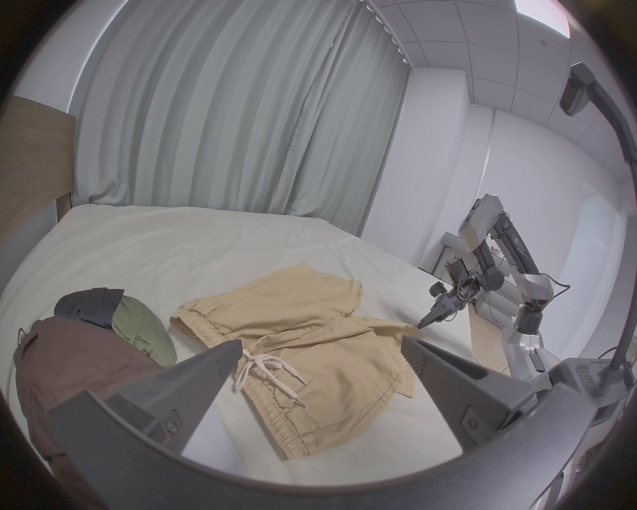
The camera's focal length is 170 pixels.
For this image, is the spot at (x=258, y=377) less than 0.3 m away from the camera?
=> yes
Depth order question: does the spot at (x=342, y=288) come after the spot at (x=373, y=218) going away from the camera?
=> no
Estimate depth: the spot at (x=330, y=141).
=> 1.356 m
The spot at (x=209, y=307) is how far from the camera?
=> 0.241 m
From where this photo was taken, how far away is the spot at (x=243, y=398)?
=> 0.186 m
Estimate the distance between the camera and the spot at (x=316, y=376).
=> 0.248 m
